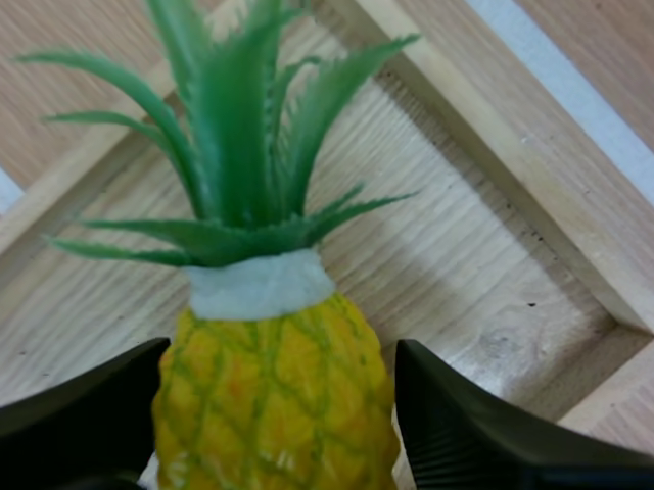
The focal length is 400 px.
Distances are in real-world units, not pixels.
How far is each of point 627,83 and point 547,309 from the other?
0.265 ft

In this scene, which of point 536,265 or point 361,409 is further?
point 536,265

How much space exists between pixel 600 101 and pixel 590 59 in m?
0.014

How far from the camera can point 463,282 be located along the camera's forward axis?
128 millimetres

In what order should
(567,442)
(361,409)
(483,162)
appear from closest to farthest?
(567,442) → (361,409) → (483,162)

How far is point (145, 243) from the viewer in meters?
0.126

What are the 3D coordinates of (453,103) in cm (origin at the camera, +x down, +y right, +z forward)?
(-4.0, 3.4, 11.0)

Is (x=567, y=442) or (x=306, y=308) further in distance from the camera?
(x=306, y=308)

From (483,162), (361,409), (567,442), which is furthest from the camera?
(483,162)

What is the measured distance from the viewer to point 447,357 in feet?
0.423

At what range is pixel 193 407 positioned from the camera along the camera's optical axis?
77mm

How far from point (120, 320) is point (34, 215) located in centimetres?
4.0

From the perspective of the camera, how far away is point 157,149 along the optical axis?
0.124m

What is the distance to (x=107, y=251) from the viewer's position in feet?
0.415

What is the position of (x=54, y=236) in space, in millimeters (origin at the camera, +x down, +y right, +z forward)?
(-4, -86, 123)

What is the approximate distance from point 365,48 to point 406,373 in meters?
0.098

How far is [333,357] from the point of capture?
0.268 feet

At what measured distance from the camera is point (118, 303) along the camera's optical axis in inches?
5.02

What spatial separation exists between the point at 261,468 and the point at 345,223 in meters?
0.075

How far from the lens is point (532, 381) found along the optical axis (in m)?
0.129

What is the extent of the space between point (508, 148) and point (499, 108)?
0.097 ft

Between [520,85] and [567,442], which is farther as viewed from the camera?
[520,85]

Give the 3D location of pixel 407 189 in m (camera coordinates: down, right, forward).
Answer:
(-0.019, 0.024, 0.126)
